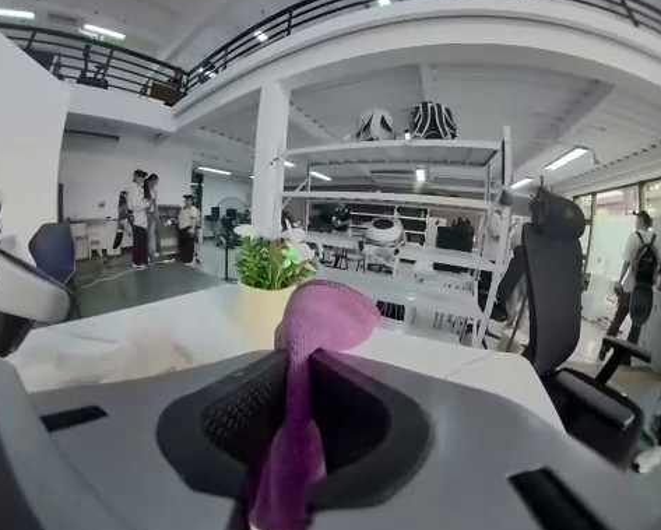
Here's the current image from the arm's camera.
[request] closer one? the spot at (208,316) / the spot at (337,123)
[reply] spot at (208,316)
[request] How far apart are the spot at (330,97) and the spot at (208,316) in real space, point to point, in m? Leave out the unit.
[reply] 3.09
[request] How far is the spot at (148,95) to the spot at (308,361), in m? Leave out the unit.
[reply] 4.71
